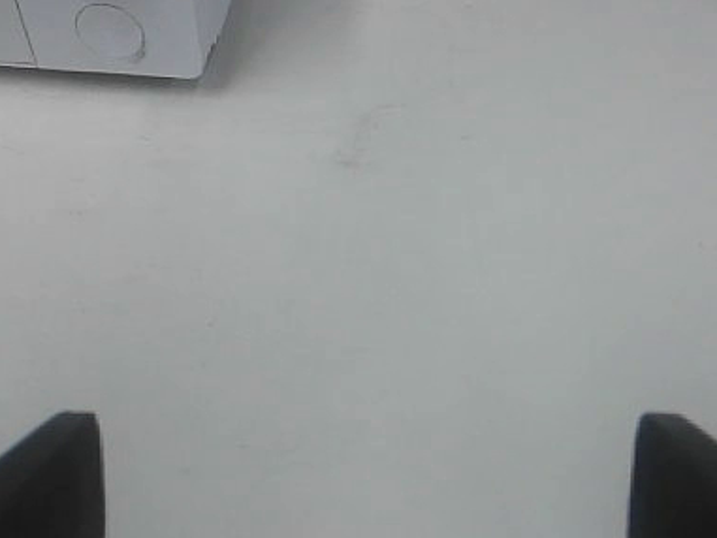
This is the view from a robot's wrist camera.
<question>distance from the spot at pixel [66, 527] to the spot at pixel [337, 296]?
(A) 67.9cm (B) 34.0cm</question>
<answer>B</answer>
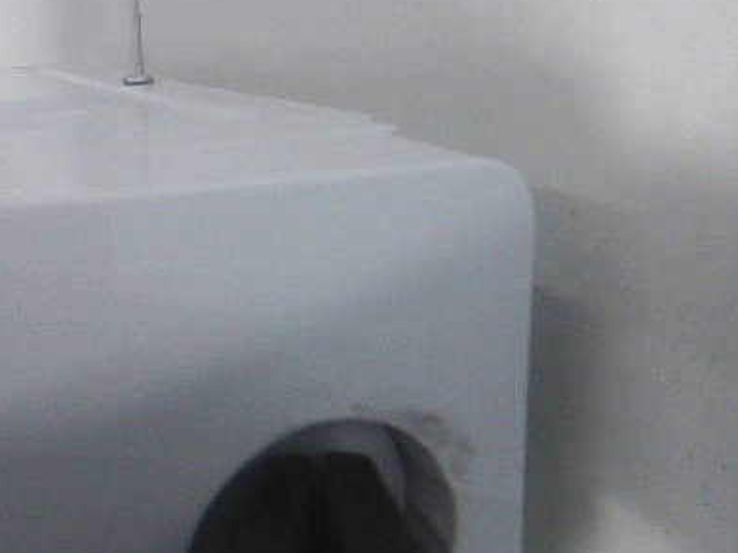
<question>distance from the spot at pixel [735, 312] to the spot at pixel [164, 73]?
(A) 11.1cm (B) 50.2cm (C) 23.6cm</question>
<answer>C</answer>
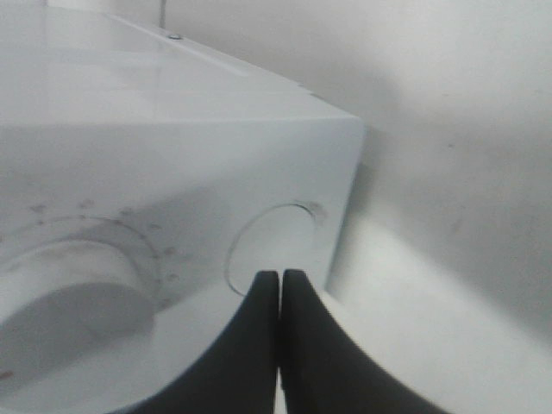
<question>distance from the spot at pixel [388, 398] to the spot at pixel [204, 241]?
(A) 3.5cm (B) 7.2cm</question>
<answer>B</answer>
